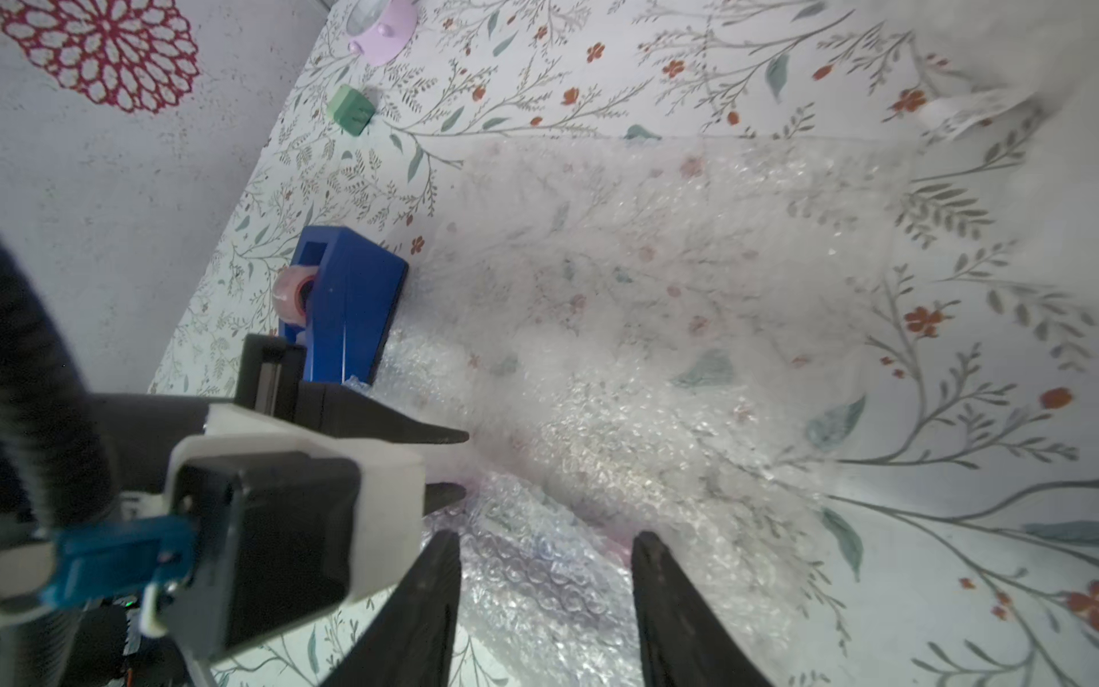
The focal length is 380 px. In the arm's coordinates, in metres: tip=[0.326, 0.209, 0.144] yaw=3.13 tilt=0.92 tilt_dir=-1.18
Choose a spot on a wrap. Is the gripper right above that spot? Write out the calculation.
Wrap: at (655, 297)
Spot straight below the gripper: (658, 523)
Error right in the image: about 0.011 m
Error up in the image: about 0.118 m
Image right, in the arm's axes = (cos(yaw), sin(yaw)) = (cos(3.13), sin(3.13)) = (-1.000, 0.012)
Image up, in the arm's axes = (-sin(yaw), cos(yaw)) = (-0.012, -1.000)
Move = error right * image right + error up * image up = 0.011 * (-1.000, 0.012) + 0.118 * (-0.012, -1.000) = (-0.012, -0.118) m
Target = tip + move = (0.326, 0.209) + (-0.012, -0.118) = (0.314, 0.091) m
Distance to move = sqrt((-0.012)^2 + (-0.118)^2) = 0.119 m
Lined up (within 0.02 m)? 0.119 >= 0.02, so no
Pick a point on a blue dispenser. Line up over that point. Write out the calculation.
Blue dispenser: at (347, 303)
Spot straight below the gripper: (658, 523)
Error right in the image: about -0.215 m
Error up in the image: about 0.141 m
Image right, in the arm's axes = (cos(yaw), sin(yaw)) = (cos(3.13), sin(3.13)) = (-1.000, 0.012)
Image up, in the arm's axes = (-sin(yaw), cos(yaw)) = (-0.012, -1.000)
Move = error right * image right + error up * image up = -0.215 * (-1.000, 0.012) + 0.141 * (-0.012, -1.000) = (0.213, -0.144) m
Target = tip + move = (0.326, 0.209) + (0.213, -0.144) = (0.539, 0.065) m
Distance to move = sqrt(0.213^2 + (-0.144)^2) = 0.257 m
Lined up before moving (within 0.02 m)? 0.257 >= 0.02, so no
